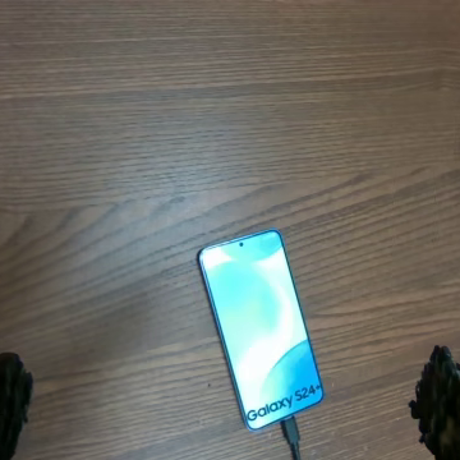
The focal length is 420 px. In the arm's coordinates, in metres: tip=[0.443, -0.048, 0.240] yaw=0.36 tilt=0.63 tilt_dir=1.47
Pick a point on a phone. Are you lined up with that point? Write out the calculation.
Phone: pixel (244, 263)
Where the gripper would land if lowered straight down: (133, 301)
Gap right in the image ≈ 0.090 m
Gap up in the image ≈ 0.031 m
Image right, in the arm's axes = (cos(yaw), sin(yaw)) = (cos(0.36), sin(0.36)) = (0.936, 0.352)
Image up, in the arm's axes = (-sin(yaw), cos(yaw)) = (-0.352, 0.936)
Move = gap right · image right + gap up · image up = 0.090 · (0.936, 0.352) + 0.031 · (-0.352, 0.936) = (0.073, 0.061) m
New position = tip + move = (0.443, -0.048) + (0.073, 0.061) = (0.516, 0.013) m
Length of the move = √(0.073² + 0.061²) = 0.095 m
Lined up (within 0.02 m)? 0.095 ≥ 0.02, so no
